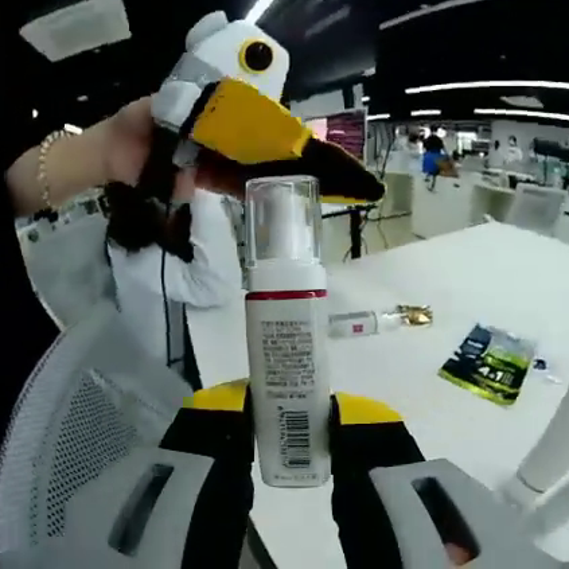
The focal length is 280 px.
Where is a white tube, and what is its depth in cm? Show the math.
Location: (287, 312)
Opposite edges: (246, 332), (327, 330)
Size in the image = √((327 - 246)² + (332 - 330)²) = 81 px
Real size ≈ 2.6 cm
Depth = focal length × real size / size in the image = 280 × 2.6 / 81 = 9.0 cm
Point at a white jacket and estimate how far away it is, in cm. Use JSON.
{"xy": [209, 280], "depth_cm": 51.9}
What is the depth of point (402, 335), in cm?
40.6
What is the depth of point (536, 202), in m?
1.293
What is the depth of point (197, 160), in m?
0.172
